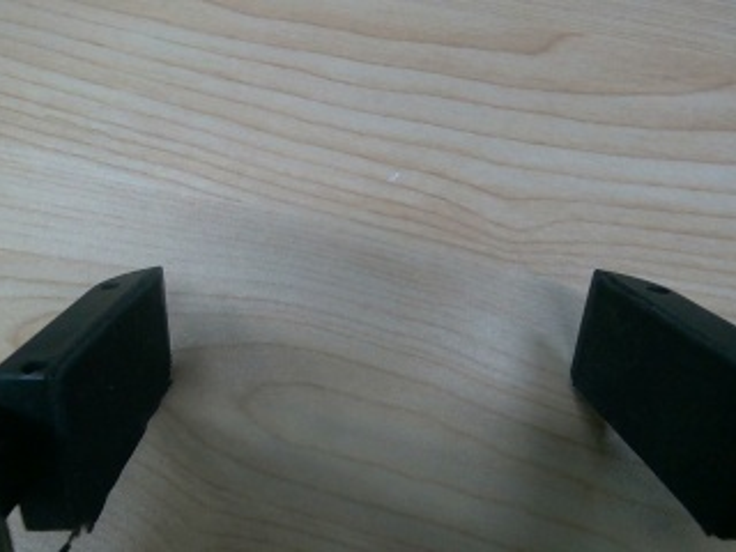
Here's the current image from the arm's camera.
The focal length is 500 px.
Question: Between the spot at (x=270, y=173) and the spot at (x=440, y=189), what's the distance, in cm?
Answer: 4.2 cm

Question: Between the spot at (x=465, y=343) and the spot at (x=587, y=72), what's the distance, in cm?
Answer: 9.2 cm

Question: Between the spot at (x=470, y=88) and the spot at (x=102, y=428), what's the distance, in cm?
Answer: 12.3 cm

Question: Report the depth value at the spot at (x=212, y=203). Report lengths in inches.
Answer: 4.6 in

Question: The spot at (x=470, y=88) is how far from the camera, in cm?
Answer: 14.0 cm

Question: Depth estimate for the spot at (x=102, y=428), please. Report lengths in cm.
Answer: 6.5 cm

